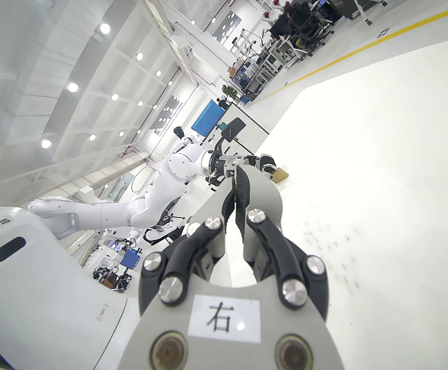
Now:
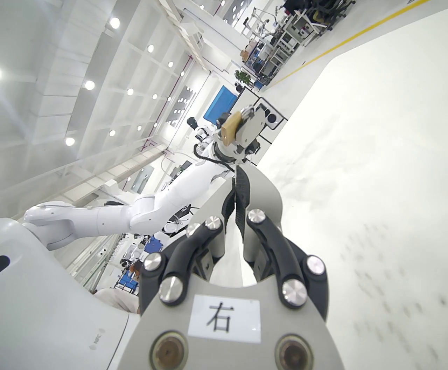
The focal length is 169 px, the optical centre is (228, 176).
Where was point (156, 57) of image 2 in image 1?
[144, 66]
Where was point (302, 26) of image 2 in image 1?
[286, 50]
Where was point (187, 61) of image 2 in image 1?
[175, 71]
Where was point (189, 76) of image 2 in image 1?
[176, 86]
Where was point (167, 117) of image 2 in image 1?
[151, 125]
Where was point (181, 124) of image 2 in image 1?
[166, 133]
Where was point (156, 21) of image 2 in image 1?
[146, 31]
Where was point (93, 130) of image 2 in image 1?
[73, 133]
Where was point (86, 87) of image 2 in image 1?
[69, 89]
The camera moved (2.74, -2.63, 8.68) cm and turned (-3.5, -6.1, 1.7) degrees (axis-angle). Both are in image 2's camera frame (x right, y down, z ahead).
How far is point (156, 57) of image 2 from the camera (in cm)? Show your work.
In image 1: (144, 66)
Lens distortion: too large to triangulate
Depth by eye ≈ 440.1 cm
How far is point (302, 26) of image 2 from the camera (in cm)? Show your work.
In image 1: (286, 50)
Lens distortion: too large to triangulate
Depth by eye ≈ 339.2 cm
